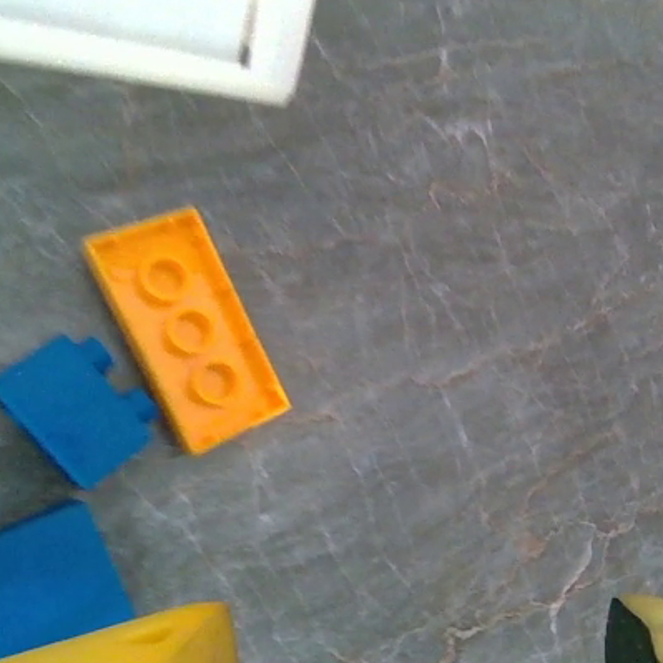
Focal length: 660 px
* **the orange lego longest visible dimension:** 2.5 in
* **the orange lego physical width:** 1.3 in
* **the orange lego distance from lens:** 7.2 in
